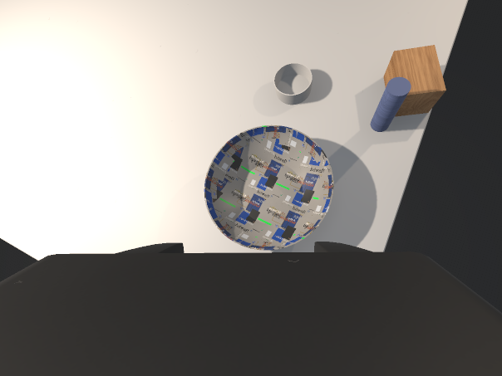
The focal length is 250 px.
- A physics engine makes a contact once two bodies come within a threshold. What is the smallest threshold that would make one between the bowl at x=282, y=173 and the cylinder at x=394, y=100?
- ~9.9cm
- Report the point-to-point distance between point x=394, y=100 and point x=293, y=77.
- ~19.1cm
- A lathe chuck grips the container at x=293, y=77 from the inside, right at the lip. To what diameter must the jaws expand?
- ~6.1cm
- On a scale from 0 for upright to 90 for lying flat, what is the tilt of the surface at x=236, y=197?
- ~56 degrees
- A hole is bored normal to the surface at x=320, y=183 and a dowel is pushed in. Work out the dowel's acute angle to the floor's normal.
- ~46 degrees
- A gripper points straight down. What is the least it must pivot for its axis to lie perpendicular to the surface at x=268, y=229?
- ~37 degrees
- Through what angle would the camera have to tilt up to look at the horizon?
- ~69 degrees
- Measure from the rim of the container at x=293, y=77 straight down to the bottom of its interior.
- ~2.4cm
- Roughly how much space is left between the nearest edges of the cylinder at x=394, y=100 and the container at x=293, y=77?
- ~11.2cm
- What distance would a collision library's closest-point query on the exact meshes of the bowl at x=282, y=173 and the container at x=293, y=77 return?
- ~7.1cm
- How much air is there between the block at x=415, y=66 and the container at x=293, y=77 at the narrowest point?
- ~11.9cm
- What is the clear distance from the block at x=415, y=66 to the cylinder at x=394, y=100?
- ~0.7cm
